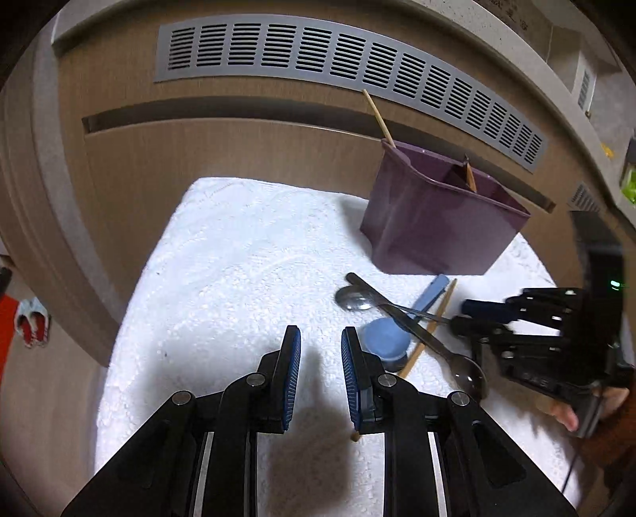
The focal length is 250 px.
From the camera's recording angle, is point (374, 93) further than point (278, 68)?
Yes

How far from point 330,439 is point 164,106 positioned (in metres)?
0.373

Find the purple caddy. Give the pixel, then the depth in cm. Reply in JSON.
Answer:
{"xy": [437, 223], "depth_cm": 18.9}

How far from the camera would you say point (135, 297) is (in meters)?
0.144

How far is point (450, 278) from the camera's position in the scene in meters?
0.240

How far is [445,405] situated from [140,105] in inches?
15.86

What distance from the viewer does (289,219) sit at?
0.250 metres

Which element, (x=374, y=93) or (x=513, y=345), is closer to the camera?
(x=513, y=345)

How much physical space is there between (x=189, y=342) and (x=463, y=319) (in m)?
0.198

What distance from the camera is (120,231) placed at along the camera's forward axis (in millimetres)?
321

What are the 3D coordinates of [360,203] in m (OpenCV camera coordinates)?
(0.053, -0.085, 0.310)

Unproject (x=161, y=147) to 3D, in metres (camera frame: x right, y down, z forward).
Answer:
(-0.208, -0.159, 0.244)

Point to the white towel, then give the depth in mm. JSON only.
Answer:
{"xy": [239, 278], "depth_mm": 182}

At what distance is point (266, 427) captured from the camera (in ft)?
0.217

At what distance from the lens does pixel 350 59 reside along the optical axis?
0.194 meters

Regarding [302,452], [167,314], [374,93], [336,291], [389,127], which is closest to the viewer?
[302,452]

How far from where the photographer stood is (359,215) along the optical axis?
0.288m

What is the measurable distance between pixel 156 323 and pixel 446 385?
0.208 meters

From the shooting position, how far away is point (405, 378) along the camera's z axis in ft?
0.476
